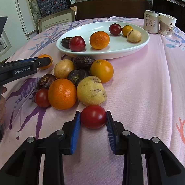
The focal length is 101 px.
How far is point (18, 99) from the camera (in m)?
0.180
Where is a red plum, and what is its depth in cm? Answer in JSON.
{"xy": [93, 116], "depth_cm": 10.8}
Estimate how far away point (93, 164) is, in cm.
9.2
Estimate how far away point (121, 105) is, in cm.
13.8
